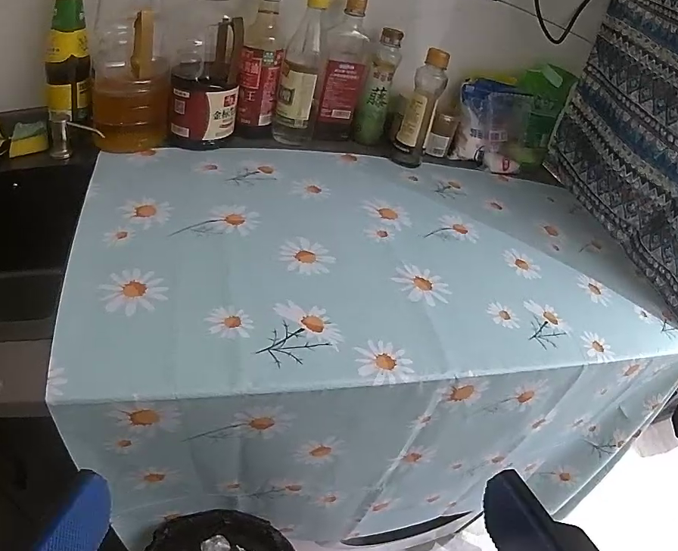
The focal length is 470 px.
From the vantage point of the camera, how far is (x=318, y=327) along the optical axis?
431 mm

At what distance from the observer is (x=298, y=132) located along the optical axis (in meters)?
0.697

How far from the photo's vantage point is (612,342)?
1.756ft

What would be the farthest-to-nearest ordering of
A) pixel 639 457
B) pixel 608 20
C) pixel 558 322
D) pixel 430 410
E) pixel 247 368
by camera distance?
pixel 639 457 > pixel 608 20 > pixel 558 322 > pixel 430 410 > pixel 247 368

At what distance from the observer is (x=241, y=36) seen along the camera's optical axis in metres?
0.563

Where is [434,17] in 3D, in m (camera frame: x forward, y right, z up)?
(0.691, 0.166, 0.438)

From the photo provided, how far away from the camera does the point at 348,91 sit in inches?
27.47

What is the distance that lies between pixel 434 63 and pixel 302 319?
0.452 meters

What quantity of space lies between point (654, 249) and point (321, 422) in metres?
0.646

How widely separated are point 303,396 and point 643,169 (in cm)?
70.3

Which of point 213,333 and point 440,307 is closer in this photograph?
point 213,333

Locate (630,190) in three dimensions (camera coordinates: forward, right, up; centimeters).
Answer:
(72.1, 52.6, 17.2)

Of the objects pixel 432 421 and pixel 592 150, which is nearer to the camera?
pixel 432 421

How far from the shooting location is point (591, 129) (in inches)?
31.98

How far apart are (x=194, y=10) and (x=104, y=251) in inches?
13.86

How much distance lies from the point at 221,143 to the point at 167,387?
0.425 metres

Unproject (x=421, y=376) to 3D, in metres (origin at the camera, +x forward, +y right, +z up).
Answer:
(0.415, 0.076, -0.090)

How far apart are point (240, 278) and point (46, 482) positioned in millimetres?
338

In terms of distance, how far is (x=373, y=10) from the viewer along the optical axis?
665 millimetres

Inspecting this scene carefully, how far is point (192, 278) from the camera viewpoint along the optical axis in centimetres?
44.3

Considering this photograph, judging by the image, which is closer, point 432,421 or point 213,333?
point 213,333

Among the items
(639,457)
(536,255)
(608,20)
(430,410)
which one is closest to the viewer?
(430,410)

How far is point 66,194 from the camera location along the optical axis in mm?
582
